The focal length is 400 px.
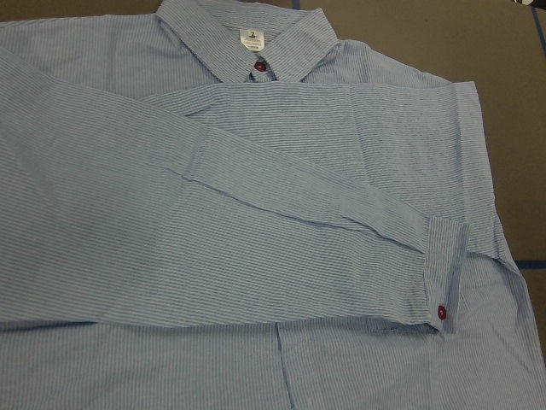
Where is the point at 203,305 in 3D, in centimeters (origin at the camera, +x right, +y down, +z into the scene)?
(-5.5, 7.7, 31.2)

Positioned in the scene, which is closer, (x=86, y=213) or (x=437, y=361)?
(x=86, y=213)

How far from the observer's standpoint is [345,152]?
41.0cm

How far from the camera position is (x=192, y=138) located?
0.358 m

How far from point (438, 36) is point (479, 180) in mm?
208

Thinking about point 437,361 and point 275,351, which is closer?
point 275,351

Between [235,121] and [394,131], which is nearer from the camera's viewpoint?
[235,121]

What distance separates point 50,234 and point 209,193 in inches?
4.96

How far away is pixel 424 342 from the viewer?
1.205 feet

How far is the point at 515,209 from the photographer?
463 millimetres

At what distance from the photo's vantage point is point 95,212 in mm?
315

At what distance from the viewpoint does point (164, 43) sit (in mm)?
379

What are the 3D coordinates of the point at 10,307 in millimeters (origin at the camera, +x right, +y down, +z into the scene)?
(-179, 68, 269)

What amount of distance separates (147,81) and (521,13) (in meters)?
0.572

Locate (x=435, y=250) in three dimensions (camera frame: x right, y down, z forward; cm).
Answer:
(16.2, 4.3, 39.8)

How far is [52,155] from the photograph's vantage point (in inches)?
12.51

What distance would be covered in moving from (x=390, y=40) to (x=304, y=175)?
231 millimetres

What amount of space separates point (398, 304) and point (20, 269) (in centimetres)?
31.0

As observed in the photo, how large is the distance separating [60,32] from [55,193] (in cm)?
15.2

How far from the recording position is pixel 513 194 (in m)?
0.470

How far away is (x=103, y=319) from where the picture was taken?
0.289 metres

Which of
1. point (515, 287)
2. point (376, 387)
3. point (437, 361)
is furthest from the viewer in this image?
point (515, 287)

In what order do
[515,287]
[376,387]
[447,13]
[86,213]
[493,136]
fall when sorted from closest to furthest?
[86,213], [376,387], [515,287], [493,136], [447,13]
